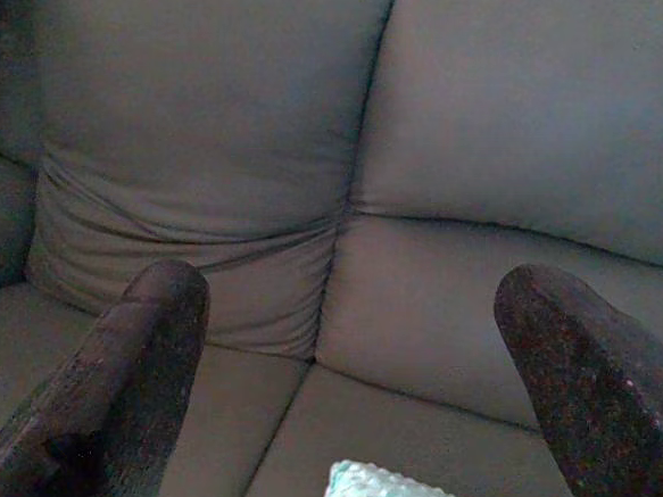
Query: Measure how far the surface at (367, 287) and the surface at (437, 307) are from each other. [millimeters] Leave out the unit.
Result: 104
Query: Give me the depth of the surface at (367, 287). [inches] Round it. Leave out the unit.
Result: 27
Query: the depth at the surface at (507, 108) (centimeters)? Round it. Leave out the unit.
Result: 56
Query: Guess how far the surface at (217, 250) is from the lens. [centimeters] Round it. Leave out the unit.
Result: 69
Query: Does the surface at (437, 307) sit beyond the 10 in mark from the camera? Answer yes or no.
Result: yes
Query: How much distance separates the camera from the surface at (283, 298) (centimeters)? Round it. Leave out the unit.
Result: 70
